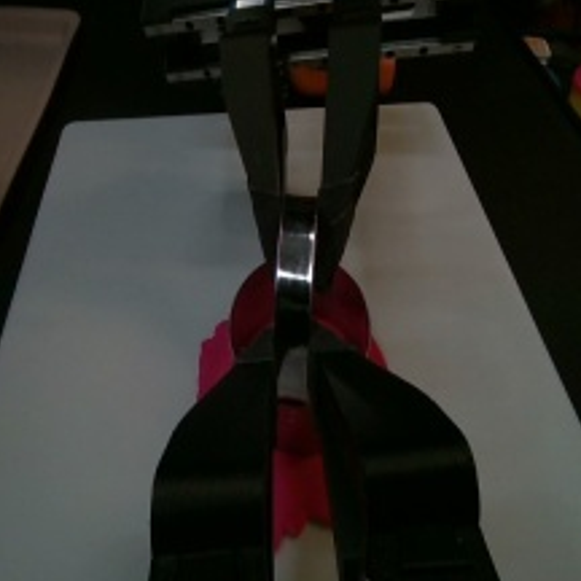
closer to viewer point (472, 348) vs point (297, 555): point (297, 555)
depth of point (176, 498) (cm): 7
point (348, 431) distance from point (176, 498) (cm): 3
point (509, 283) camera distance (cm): 23
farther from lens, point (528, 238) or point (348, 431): point (528, 238)
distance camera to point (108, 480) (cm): 17
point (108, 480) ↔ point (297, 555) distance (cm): 8
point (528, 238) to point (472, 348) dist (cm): 8
